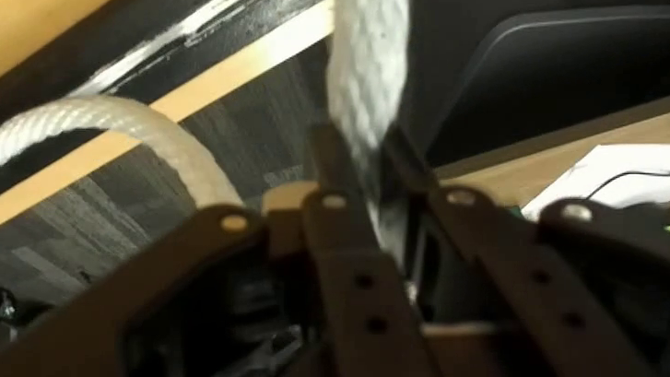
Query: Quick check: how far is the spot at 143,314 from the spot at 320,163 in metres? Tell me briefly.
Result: Roughly 0.06 m.
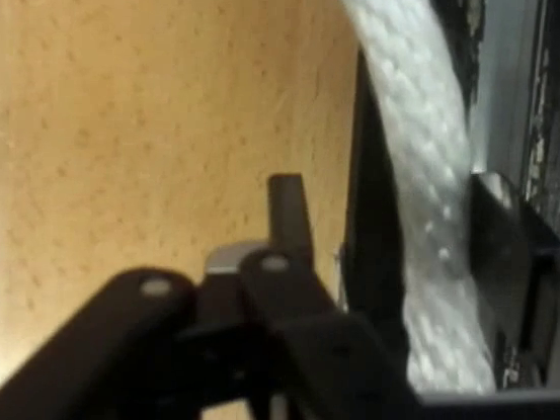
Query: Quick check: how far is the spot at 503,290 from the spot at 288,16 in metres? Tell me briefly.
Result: Roughly 0.12 m.
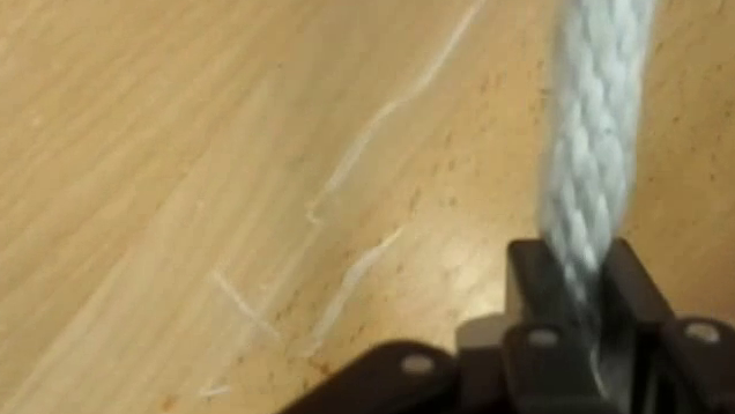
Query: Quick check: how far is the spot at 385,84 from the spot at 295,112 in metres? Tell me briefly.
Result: Roughly 0.02 m.
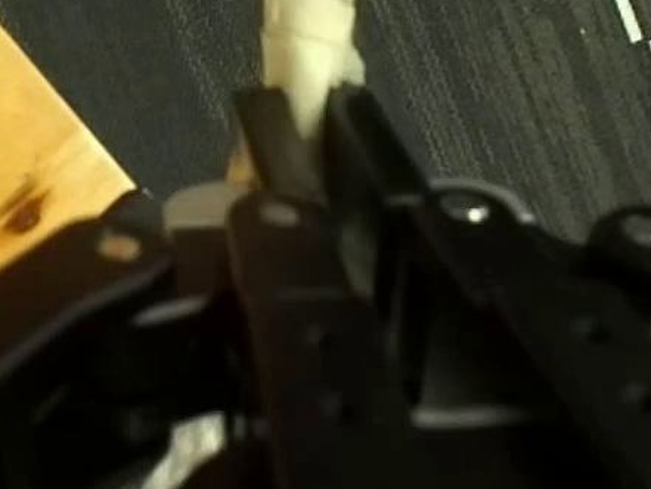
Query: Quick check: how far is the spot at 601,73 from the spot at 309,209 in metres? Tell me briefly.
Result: Roughly 1.39 m.
